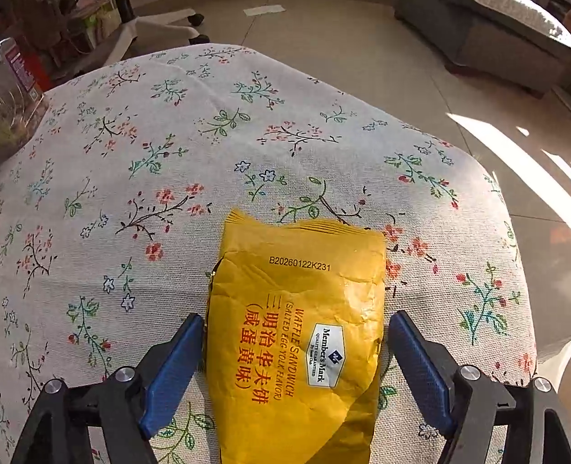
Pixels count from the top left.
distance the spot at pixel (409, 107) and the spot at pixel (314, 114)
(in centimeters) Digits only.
50.9
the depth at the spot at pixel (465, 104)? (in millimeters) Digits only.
611
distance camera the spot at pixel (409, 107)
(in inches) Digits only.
23.1
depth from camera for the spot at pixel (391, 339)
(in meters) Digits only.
0.102
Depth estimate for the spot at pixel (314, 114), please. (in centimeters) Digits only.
21.3
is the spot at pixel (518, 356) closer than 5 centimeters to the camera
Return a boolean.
False
